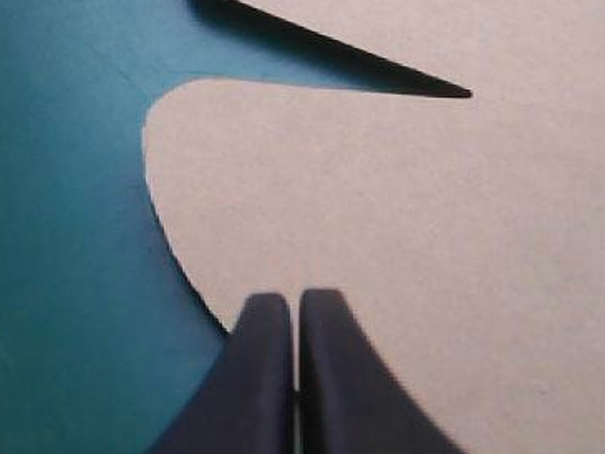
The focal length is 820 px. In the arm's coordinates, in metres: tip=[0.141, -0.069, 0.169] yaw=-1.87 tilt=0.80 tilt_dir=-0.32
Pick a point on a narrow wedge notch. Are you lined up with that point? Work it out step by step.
Narrow wedge notch: at (345, 55)
Spot straight below the gripper: (292, 424)
Error right in the picture ≈ 0.020 m
Error up in the picture ≈ 0.108 m
Picture right, in the arm's axes = (cos(yaw), sin(yaw)) = (cos(-1.87), sin(-1.87)) = (-0.295, -0.956)
Picture up, in the arm's axes = (-sin(yaw), cos(yaw)) = (0.956, -0.295)
Move = error right × picture right + error up × picture up = 0.020 × (-0.295, -0.956) + 0.108 × (0.956, -0.295) = (0.097, -0.051) m
Goal = tip + move = (0.141, -0.069) + (0.097, -0.051) = (0.238, -0.120) m
Length of the move = √(0.097² + (-0.051)²) = 0.110 m
Lined up (within 0.02 m)? 0.110 ≥ 0.02, so no
